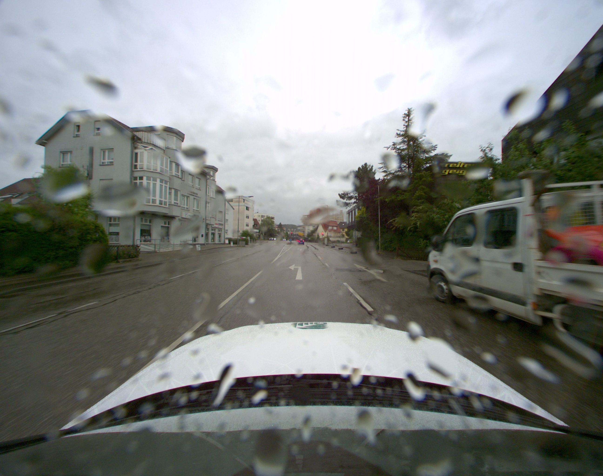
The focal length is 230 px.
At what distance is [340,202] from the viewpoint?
36.5 metres

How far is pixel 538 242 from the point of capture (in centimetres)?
310

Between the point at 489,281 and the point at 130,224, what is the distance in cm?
2547

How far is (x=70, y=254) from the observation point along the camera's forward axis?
10.1 meters

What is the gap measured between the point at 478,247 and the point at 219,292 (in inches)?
243

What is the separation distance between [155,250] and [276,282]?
17617mm

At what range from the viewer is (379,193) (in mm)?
21513

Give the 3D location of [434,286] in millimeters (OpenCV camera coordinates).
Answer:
(3116, 1202, 5472)

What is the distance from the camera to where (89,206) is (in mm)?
15300

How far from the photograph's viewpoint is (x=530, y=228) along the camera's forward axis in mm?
3184

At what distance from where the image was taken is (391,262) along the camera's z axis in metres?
13.1

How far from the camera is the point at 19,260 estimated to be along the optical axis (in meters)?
8.15

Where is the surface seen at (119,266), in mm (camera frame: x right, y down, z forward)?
(-9607, 1498, 11633)

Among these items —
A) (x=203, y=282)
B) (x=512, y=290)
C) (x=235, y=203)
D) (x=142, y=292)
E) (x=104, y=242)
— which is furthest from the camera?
(x=235, y=203)

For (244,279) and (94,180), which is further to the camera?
(94,180)

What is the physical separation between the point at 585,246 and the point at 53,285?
1278 centimetres

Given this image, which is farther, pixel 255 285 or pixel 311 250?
pixel 311 250

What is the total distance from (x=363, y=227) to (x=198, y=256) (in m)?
20.3

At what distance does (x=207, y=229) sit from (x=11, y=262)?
2966 cm

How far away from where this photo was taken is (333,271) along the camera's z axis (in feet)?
33.0

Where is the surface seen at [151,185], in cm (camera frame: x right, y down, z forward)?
(-1389, -451, 2028)

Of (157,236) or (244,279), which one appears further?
(157,236)

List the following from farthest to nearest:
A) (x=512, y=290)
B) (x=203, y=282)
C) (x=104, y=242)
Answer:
(x=104, y=242) > (x=203, y=282) > (x=512, y=290)
